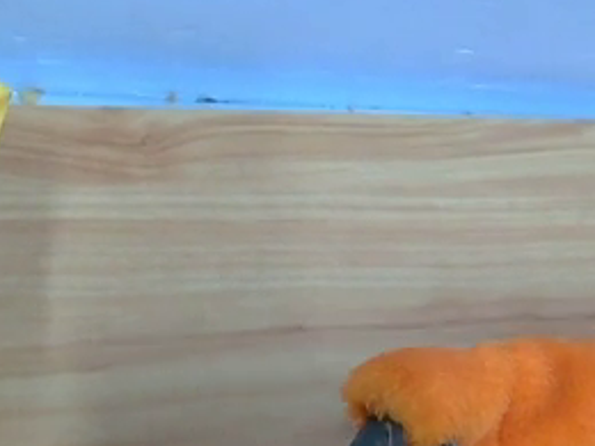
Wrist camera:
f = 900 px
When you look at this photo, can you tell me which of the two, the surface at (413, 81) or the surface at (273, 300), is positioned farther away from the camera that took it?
the surface at (413, 81)
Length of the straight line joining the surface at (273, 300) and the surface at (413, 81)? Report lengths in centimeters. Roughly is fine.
about 11 centimetres
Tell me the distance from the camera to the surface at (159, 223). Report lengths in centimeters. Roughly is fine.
about 33 centimetres
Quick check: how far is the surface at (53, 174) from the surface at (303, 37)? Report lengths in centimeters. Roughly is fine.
about 10 centimetres
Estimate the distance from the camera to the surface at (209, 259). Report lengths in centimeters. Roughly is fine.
about 32 centimetres
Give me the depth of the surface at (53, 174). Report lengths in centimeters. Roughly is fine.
about 33 centimetres
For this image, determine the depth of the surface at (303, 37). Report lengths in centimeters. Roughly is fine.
about 34 centimetres
